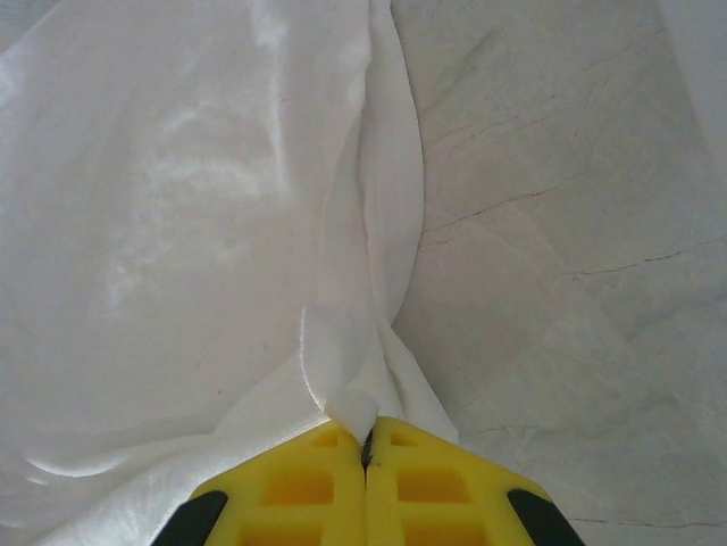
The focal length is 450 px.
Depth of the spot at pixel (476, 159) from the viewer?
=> 0.180 m
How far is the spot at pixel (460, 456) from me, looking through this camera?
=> 0.073 m
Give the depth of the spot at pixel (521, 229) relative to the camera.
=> 0.170 m
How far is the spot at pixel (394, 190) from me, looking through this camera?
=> 0.192 m
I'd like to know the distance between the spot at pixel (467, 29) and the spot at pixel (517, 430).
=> 0.162 m
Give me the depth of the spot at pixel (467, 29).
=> 0.184 m
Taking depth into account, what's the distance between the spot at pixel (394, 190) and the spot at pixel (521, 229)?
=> 0.055 m
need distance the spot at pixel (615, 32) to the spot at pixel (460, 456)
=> 0.162 m
